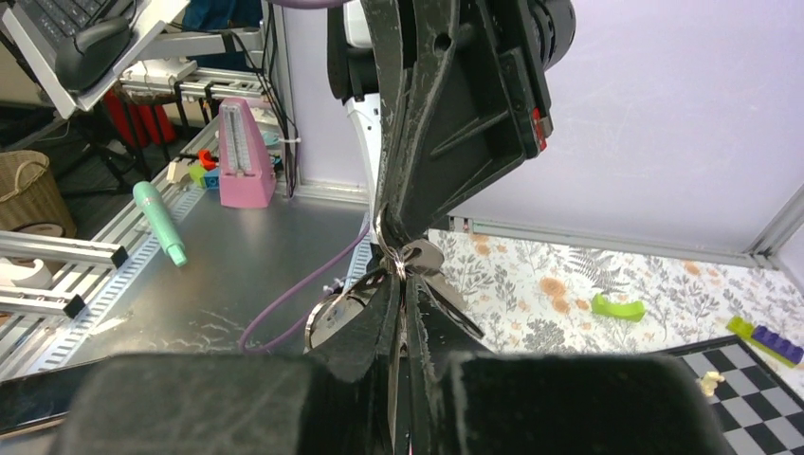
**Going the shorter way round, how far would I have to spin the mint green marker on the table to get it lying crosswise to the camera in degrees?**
53

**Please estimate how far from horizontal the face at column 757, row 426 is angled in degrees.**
1

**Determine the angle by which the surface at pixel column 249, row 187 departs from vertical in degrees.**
8

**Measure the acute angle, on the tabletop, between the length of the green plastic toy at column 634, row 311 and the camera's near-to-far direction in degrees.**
79

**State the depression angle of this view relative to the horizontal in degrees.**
41

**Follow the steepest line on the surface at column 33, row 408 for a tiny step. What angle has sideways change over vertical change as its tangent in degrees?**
88

